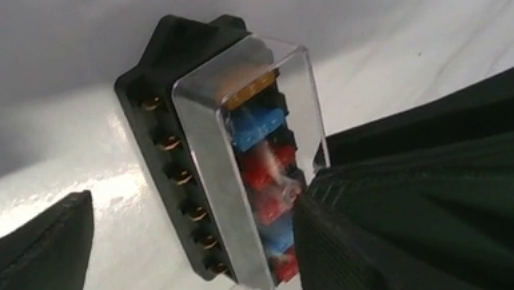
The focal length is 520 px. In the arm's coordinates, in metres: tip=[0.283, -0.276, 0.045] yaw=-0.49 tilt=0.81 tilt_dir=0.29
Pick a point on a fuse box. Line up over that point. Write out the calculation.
Fuse box: at (220, 104)
Spot straight below the gripper: (113, 160)
Offset right in the image ≈ 0.015 m
Offset up in the image ≈ 0.025 m
Image right, in the arm's axes = (cos(yaw), sin(yaw)) = (cos(-0.49), sin(-0.49)) = (0.882, -0.471)
Image up, in the arm's axes = (-sin(yaw), cos(yaw)) = (0.471, 0.882)
Move = offset right × image right + offset up × image up = 0.015 × (0.882, -0.471) + 0.025 × (0.471, 0.882) = (0.025, 0.015) m
New position = tip + move = (0.283, -0.276) + (0.025, 0.015) = (0.308, -0.261) m
Distance to move = √(0.025² + 0.015²) = 0.029 m
Lined up before the move (within 0.02 m)? 0.029 ≥ 0.02, so no
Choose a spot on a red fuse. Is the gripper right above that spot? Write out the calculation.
Red fuse: at (265, 165)
Spot straight below the gripper: (113, 160)
Offset right in the image ≈ 0.033 m
Offset up in the image ≈ 0.003 m
Image right, in the arm's axes = (cos(yaw), sin(yaw)) = (cos(-0.49), sin(-0.49)) = (0.882, -0.471)
Image up, in the arm's axes = (-sin(yaw), cos(yaw)) = (0.471, 0.882)
Move = offset right × image right + offset up × image up = 0.033 × (0.882, -0.471) + 0.003 × (0.471, 0.882) = (0.031, -0.013) m
New position = tip + move = (0.283, -0.276) + (0.031, -0.013) = (0.314, -0.289) m
Distance to move = √(0.031² + (-0.013)²) = 0.034 m
Lined up (within 0.02 m)? 0.034 ≥ 0.02, so no
